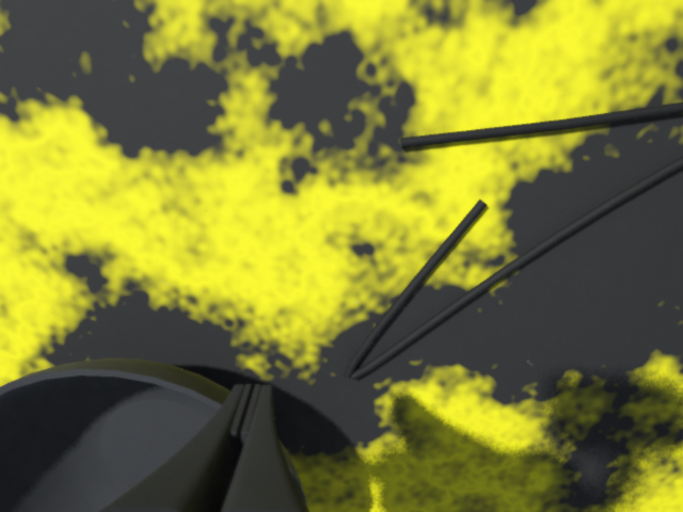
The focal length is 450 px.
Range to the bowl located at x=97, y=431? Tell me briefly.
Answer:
Around 24.3 cm.
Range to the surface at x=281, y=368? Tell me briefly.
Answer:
Around 23.4 cm.
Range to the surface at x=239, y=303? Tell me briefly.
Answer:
Around 22.2 cm.
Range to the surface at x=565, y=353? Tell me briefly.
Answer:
Around 23.1 cm.
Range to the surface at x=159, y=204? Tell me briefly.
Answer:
Around 20.5 cm.
